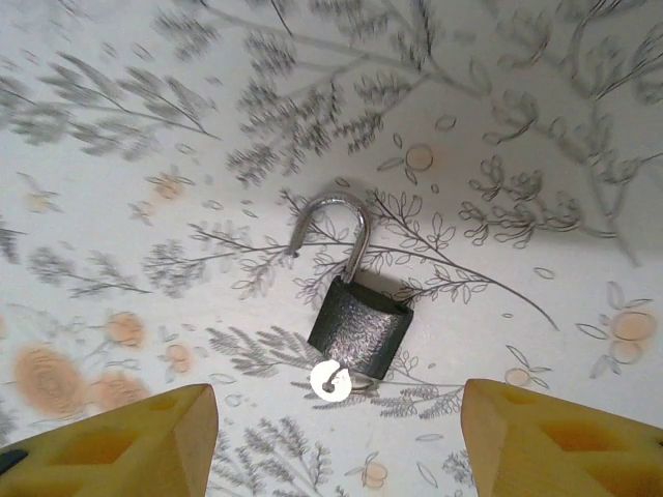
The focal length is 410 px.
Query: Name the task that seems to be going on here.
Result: Possibly picking up the padlock
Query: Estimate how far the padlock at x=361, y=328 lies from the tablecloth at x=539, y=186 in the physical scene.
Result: 77 millimeters.
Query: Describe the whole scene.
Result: A dark padlock with its silver shackle open lies on a pale surface printed with grey leafy sprigs and orange blossoms. A key with a round, shiny head appears to be in the bottom of the lock. Two yellow gripper fingers reach in from the lower corners.
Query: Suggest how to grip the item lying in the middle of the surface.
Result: Grip the sides of its dark body
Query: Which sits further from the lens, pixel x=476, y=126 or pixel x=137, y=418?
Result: Pixel x=476, y=126.
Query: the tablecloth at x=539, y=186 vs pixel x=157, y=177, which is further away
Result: Pixel x=157, y=177.
